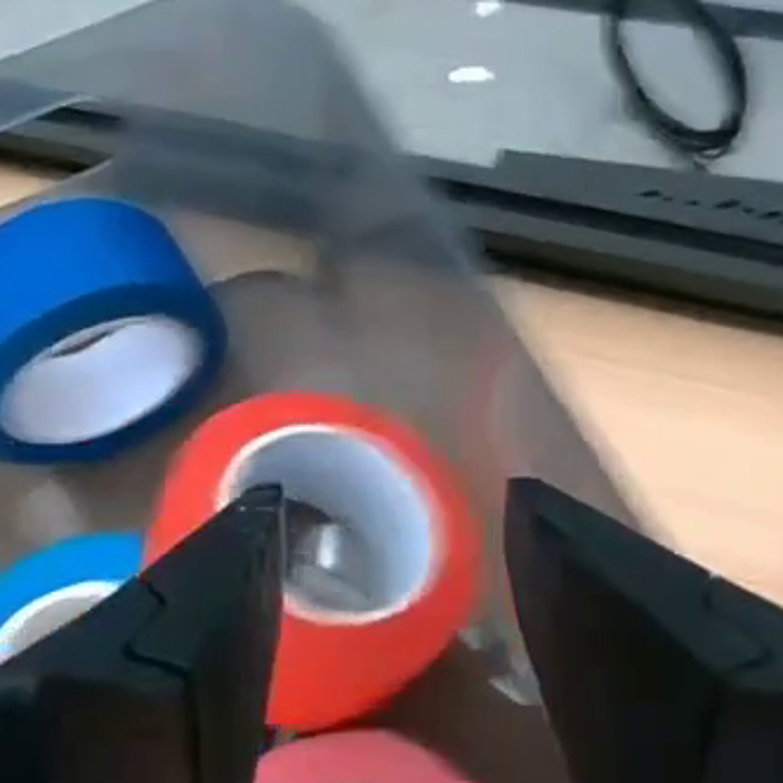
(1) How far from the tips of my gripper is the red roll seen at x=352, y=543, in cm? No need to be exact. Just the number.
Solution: 5
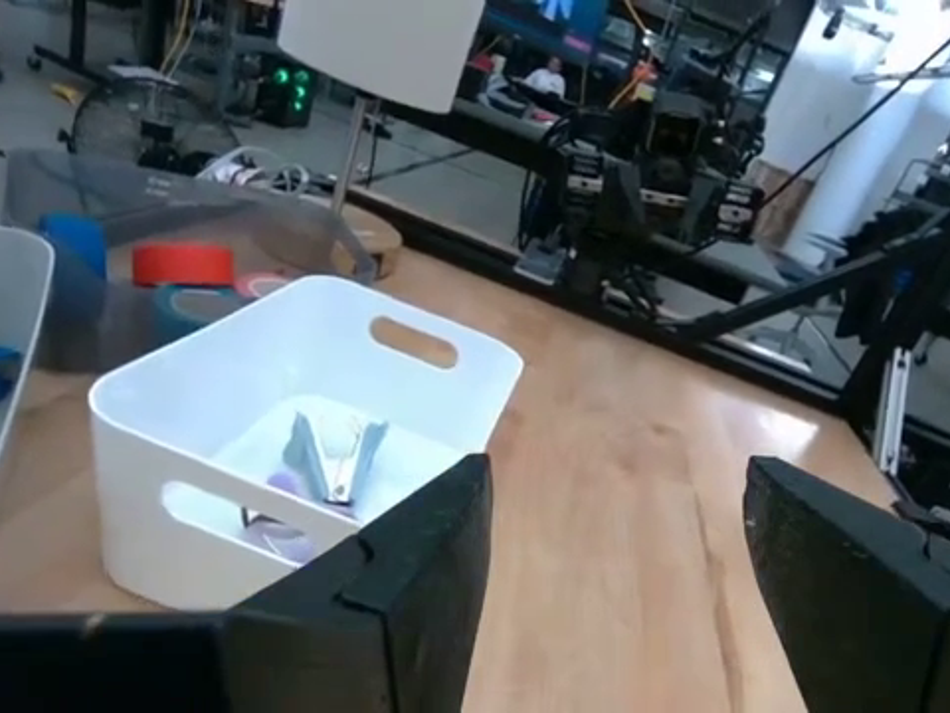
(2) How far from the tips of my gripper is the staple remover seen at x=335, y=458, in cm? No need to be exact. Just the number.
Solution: 26
